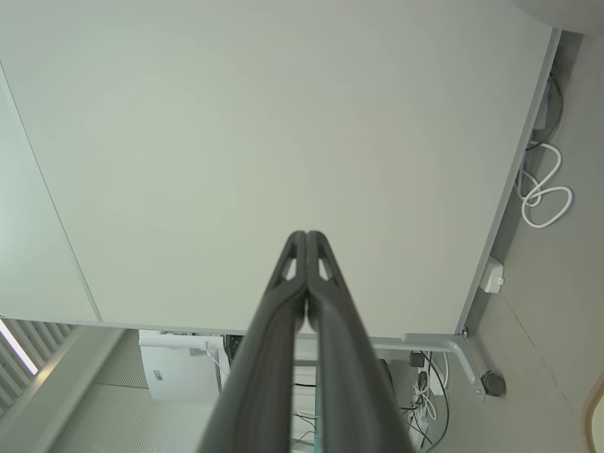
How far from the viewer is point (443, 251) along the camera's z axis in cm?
82.9

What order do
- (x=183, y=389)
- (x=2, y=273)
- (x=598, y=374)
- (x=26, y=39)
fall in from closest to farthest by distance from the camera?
1. (x=598, y=374)
2. (x=26, y=39)
3. (x=2, y=273)
4. (x=183, y=389)

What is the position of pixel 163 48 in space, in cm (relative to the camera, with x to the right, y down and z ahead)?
(-28.0, -36.0, 61.5)

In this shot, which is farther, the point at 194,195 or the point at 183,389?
the point at 183,389

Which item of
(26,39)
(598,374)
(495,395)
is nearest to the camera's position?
(598,374)

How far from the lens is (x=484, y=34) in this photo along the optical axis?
573 mm

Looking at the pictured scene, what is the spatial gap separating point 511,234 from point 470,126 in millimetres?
352

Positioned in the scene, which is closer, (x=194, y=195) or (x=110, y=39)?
(x=110, y=39)

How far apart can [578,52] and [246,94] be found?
0.696 metres

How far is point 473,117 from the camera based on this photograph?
2.138 ft

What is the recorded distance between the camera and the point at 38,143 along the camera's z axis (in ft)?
2.374

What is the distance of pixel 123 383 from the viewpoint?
2.645m

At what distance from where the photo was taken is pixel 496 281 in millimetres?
866

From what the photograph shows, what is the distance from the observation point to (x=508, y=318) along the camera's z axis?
0.825 meters

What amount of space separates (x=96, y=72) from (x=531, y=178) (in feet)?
3.338

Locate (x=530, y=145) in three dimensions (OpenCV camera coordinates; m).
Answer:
(0.563, -0.199, 0.731)

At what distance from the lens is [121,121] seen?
692mm

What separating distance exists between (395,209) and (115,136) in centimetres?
68.8

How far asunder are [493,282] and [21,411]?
300.1 centimetres

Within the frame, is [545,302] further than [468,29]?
Yes

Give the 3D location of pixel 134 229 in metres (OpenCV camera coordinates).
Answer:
(-0.457, 0.008, 0.843)

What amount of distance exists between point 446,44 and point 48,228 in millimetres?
1082

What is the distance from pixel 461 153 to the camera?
69.1 centimetres
